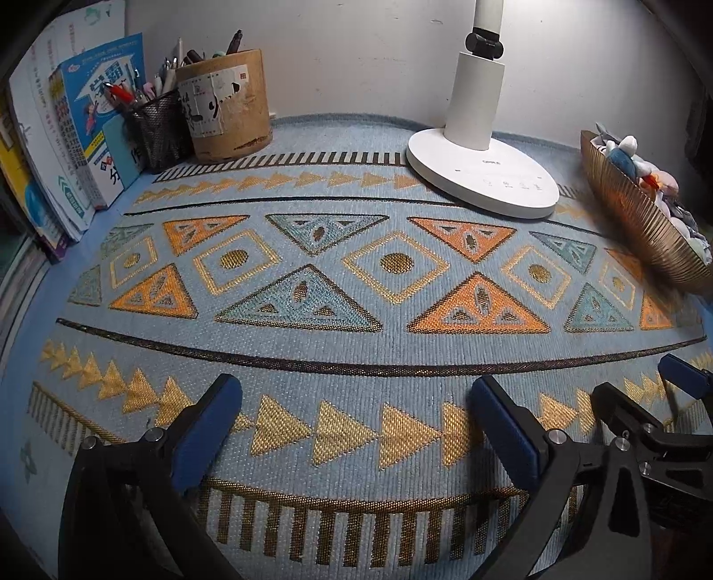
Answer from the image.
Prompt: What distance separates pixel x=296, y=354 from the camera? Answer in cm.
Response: 12.3

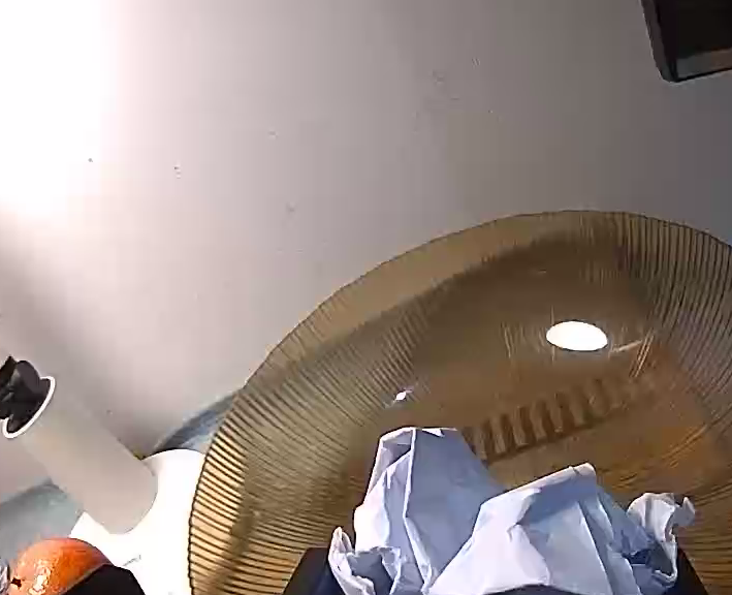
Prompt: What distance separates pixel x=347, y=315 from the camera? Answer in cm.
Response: 34.4

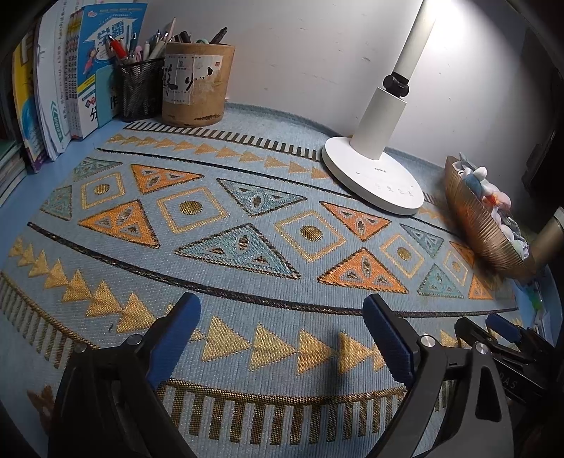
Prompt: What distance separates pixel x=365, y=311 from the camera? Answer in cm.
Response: 10.9

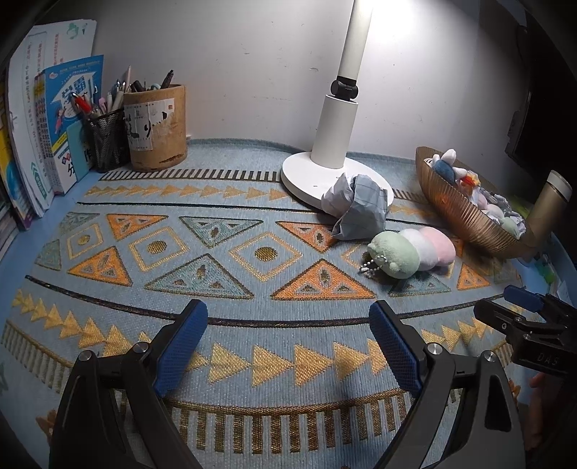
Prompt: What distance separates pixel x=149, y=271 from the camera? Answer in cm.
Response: 15.6

